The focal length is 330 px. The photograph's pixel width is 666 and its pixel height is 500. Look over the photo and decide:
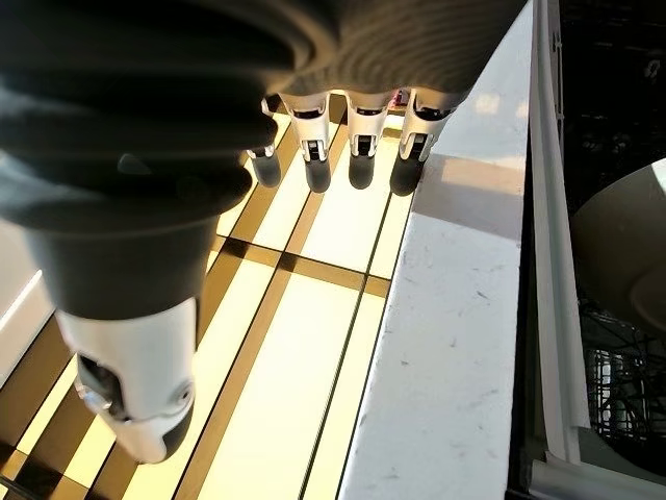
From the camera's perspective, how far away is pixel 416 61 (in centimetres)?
7.0

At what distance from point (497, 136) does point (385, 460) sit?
0.422 ft

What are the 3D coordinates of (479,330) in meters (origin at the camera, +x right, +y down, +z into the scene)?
(0.051, 0.020, 0.103)

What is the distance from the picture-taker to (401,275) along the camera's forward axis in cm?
11.0

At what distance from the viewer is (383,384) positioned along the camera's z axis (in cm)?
9.5

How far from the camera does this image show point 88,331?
0.06 m

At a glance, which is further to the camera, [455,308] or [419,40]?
[455,308]

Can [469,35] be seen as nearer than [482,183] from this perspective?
Yes

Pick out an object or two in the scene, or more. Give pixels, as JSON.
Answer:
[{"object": "pale plate", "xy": [624, 245]}]

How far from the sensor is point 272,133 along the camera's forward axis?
0.201 ft

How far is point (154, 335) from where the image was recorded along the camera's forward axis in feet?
0.22

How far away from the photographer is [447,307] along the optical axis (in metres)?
0.10

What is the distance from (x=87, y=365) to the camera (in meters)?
0.07

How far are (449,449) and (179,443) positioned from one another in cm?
7.5

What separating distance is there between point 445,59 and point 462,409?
0.291 ft

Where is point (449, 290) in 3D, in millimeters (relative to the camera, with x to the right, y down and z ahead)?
(43, 8, 107)

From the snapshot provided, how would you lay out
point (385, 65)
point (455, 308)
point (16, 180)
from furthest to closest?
point (455, 308) → point (385, 65) → point (16, 180)

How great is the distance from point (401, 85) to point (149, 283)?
0.239ft
